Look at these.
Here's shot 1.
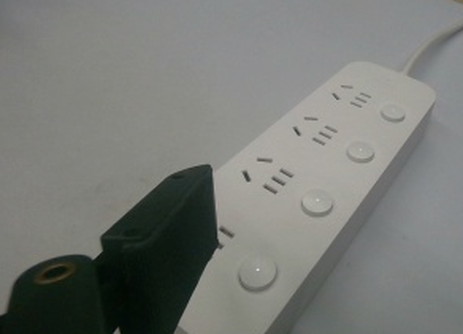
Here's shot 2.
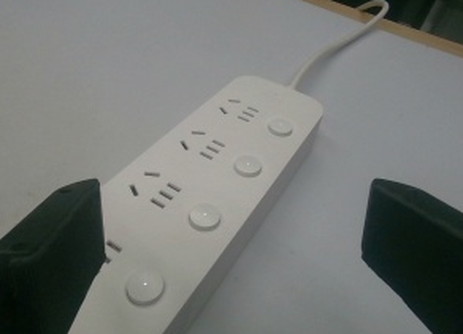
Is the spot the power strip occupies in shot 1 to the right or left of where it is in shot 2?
right

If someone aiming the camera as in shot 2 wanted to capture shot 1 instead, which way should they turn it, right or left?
left

